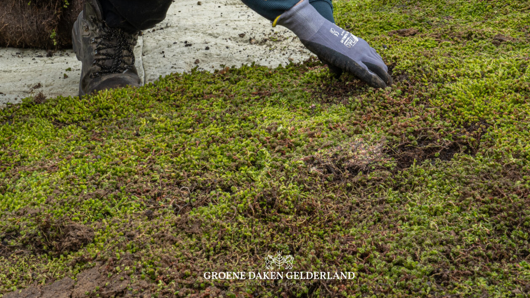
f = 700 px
<question>Which has more distance from the camera: the hiking boot or the gray work glove?
A: the hiking boot B: the gray work glove</question>
<answer>A</answer>
